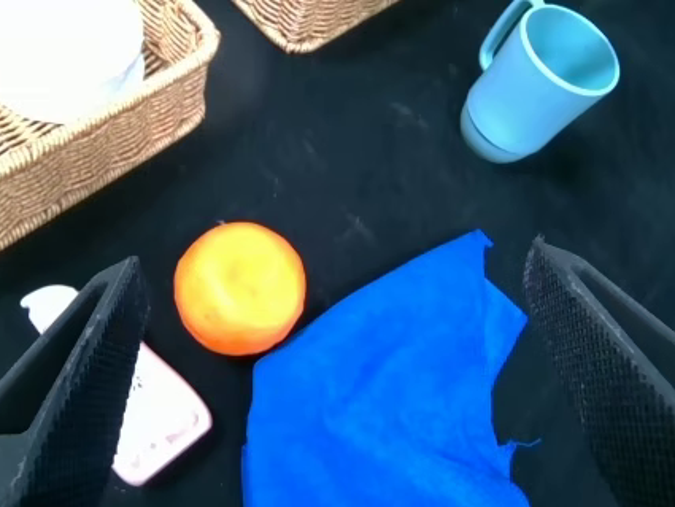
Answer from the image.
From the viewpoint of this photo, the blue towel at pixel (378, 485) is two hundred sixty-eight millimetres away.
The true width of the orange fruit at pixel (237, 280) is sixty-nine millimetres.
Measured from the camera, the orange fruit at pixel (237, 280) is two hundred seventy millimetres away.
The direct distance between the orange fruit at pixel (237, 280) and the blue towel at pixel (378, 485) works out to one hundred thirty millimetres.
